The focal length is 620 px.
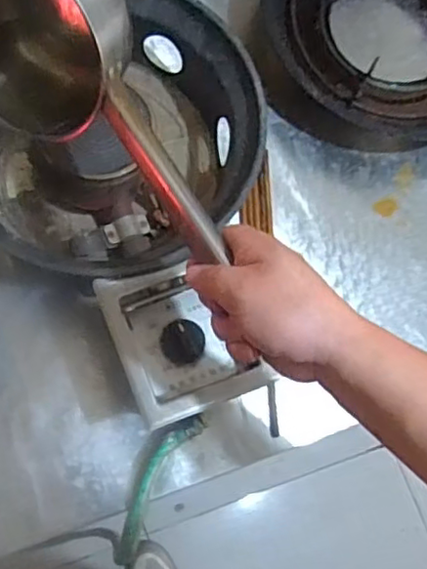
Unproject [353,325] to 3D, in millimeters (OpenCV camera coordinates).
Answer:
(84, 27, 399)

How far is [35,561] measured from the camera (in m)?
1.25

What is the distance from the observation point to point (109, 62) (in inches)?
19.43

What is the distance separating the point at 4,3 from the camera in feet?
1.80

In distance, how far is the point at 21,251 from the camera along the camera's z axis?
1.867 ft

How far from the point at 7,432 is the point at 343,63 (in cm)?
57.0

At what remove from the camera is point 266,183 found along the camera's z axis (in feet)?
2.38

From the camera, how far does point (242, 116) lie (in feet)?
2.17

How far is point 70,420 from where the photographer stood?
0.63 metres

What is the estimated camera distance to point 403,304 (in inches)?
28.55

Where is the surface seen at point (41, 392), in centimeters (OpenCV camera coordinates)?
(-18.1, 11.4, 62.8)

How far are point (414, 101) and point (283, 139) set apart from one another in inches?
6.22

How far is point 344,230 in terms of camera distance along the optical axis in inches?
29.12

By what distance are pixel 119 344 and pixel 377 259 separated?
33.7cm

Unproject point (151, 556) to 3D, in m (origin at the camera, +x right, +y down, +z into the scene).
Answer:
(-0.130, 0.560, 1.246)
